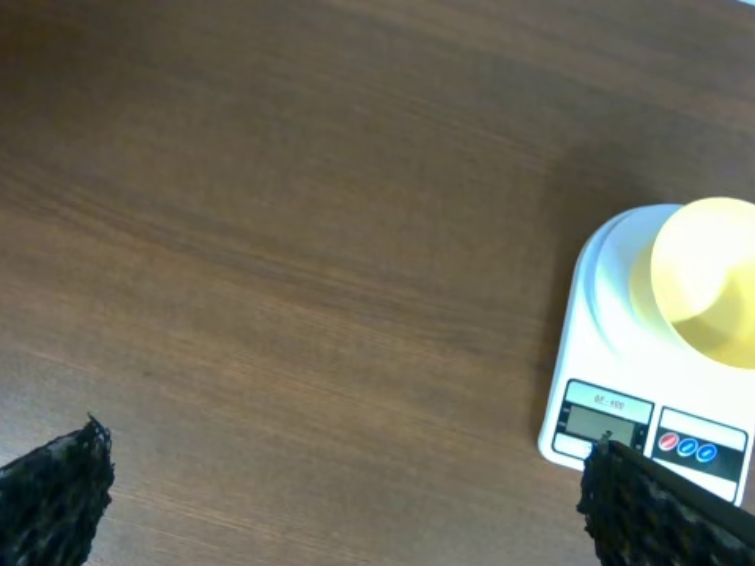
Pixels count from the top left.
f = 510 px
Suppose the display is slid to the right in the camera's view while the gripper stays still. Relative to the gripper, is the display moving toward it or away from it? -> away from it
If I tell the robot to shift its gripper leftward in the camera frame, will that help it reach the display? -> no
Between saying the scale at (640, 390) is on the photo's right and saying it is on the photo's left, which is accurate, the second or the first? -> the first
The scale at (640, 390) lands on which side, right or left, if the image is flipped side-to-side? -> left
